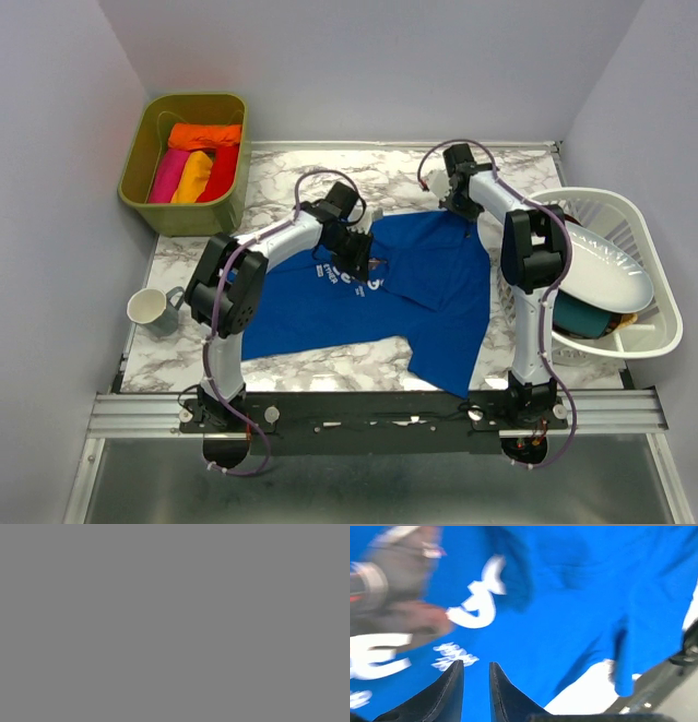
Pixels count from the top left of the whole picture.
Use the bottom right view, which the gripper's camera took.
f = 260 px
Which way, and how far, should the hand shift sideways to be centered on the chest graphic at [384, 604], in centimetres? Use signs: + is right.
-5.0
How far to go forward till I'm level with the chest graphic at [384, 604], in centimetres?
2.4
